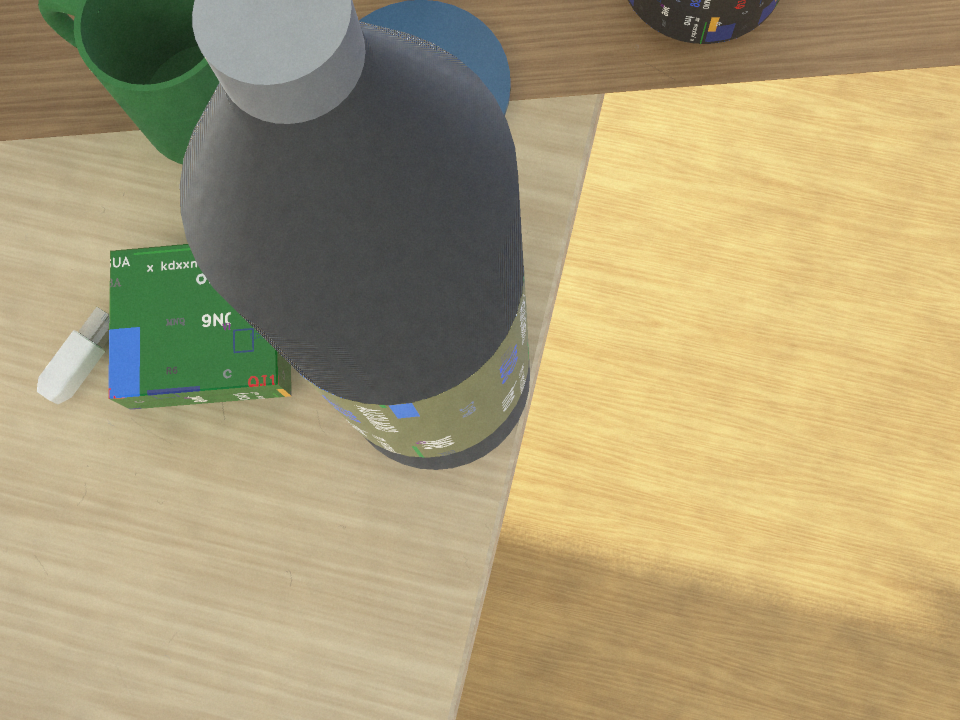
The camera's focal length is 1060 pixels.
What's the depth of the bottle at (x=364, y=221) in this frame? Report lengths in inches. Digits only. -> 9.3
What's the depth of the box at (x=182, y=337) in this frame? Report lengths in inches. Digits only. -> 19.0
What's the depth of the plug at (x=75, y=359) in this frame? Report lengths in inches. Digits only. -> 19.6
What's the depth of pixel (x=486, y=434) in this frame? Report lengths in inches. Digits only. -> 17.5
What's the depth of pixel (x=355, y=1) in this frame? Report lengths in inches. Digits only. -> 21.6
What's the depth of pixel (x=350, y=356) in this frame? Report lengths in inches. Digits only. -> 10.9
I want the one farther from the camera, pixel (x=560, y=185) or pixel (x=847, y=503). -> pixel (x=847, y=503)
